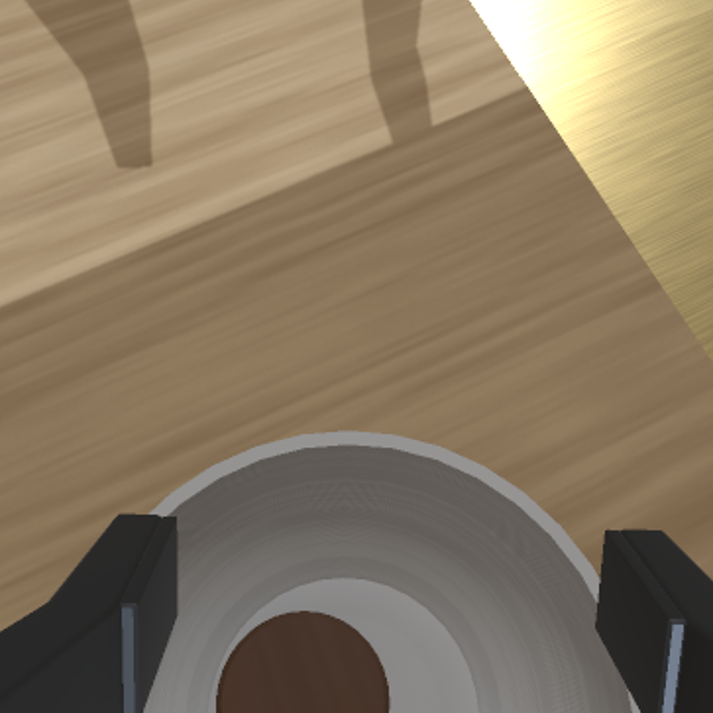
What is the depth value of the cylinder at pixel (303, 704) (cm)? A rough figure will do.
It's about 17 cm away.
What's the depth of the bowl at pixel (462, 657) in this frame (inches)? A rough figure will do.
8 in or so.
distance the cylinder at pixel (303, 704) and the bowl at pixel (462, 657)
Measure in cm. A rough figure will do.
approx 5 cm
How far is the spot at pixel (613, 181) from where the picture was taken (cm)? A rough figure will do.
Maybe 26 cm.
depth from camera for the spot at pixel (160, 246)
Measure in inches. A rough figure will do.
The depth is 10 in.
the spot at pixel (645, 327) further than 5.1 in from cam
yes
